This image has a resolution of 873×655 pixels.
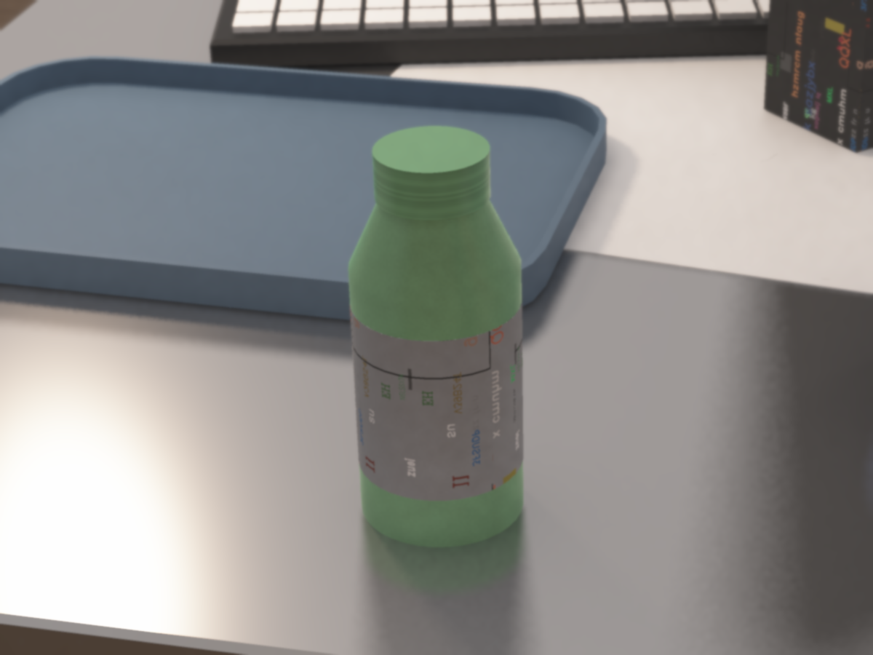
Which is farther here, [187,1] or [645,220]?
[187,1]

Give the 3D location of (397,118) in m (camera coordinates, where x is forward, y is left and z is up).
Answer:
(0.792, 0.016, 0.084)

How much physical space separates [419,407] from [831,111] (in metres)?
0.309

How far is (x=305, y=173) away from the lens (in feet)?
2.448

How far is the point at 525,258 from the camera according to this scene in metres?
0.678

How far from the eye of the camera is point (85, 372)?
0.624m

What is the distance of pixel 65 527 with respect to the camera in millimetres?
548

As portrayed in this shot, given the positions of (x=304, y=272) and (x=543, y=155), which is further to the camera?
(x=543, y=155)

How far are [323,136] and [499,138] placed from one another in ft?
0.227

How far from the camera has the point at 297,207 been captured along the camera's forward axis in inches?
28.35

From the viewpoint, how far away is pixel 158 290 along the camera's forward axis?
0.663m

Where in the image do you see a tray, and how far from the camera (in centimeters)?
(255, 175), 74.6 centimeters

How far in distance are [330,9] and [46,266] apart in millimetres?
245

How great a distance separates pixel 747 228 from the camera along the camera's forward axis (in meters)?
0.701

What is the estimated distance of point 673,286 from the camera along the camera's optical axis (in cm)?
66.4

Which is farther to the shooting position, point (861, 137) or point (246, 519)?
point (861, 137)

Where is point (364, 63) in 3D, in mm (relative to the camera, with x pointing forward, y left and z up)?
(850, 31, 113)

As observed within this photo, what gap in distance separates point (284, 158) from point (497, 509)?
0.862ft
